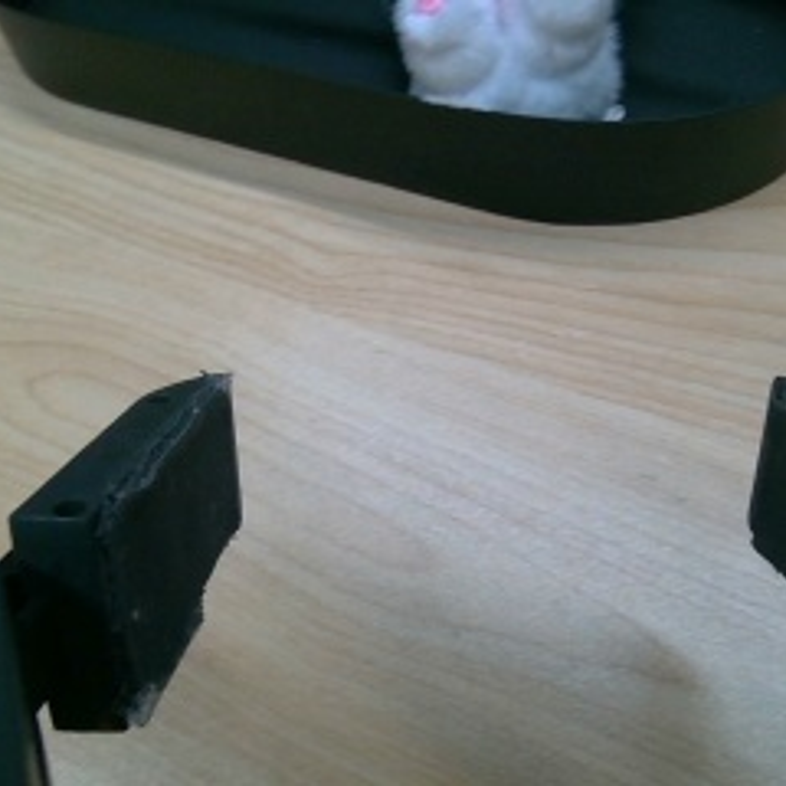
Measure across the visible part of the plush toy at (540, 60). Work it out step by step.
Real size ≈ 5.8 cm
Endpoints: (407, 60), (617, 60)
Size in the image = 617 - 407 = 210 px
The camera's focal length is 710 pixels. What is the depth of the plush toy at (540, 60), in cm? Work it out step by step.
Depth = focal length · real size / size in the image = 710 · 5.8 / 210 = 19.6 cm
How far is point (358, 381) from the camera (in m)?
0.158
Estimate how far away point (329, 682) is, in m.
0.120
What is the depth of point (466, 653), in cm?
12.2
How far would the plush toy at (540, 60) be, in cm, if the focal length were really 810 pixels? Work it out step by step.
Depth = focal length · real size / size in the image = 810 · 5.8 / 210 = 22.4 cm
